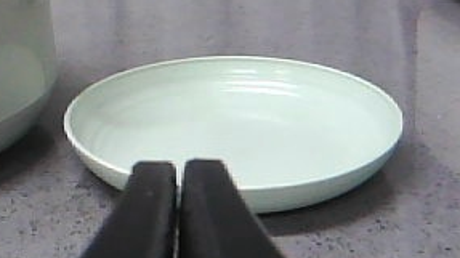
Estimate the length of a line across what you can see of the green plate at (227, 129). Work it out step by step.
Real size ≈ 19.2 cm
Edge pixels: (71, 103), (390, 156)
Apparent size = √((390 - 71)² + (156 - 103)²) = 323 px
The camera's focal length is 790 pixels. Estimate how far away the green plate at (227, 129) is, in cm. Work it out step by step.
Distance = focal length · real size / apparent size = 790 · 19.2 / 323 = 47.0 cm
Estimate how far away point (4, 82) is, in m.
0.438
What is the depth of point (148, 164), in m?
0.113
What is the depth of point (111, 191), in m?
0.434
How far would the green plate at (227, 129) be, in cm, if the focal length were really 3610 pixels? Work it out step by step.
Distance = focal length · real size / apparent size = 3610 · 19.2 / 323 = 214.6 cm
